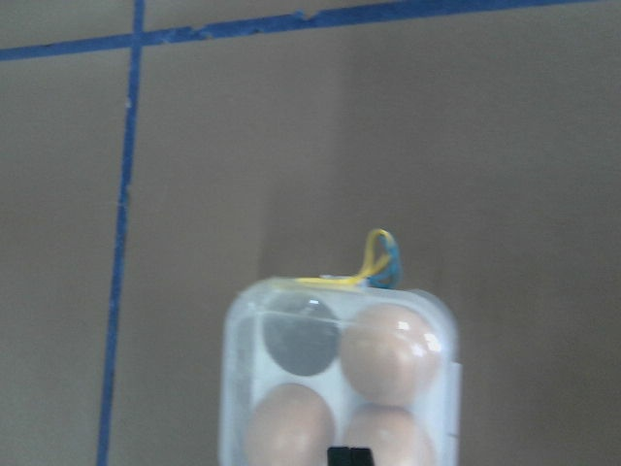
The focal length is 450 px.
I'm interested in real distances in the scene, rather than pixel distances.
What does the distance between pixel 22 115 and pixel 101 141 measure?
0.309 feet

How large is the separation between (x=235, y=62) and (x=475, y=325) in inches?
8.73

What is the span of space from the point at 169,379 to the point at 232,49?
0.232 m

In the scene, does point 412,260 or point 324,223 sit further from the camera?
point 324,223

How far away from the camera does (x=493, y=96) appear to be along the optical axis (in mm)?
239

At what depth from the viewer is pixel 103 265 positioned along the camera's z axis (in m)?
0.341

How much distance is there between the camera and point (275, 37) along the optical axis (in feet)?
0.944

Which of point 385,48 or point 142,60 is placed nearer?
point 385,48

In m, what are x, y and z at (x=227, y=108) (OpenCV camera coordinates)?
(-0.056, -0.083, 0.301)

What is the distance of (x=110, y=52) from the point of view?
341 mm

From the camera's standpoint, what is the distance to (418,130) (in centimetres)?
25.3

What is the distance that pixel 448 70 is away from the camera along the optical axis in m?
0.248

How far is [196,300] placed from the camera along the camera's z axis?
309 millimetres

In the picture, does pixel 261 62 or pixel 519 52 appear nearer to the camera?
pixel 519 52

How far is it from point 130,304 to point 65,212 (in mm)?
98

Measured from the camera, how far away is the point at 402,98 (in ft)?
0.842

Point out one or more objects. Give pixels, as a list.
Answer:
- box [240, 321]
- eggs [391, 351]

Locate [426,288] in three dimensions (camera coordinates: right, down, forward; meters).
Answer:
(0.064, 0.032, 0.249)
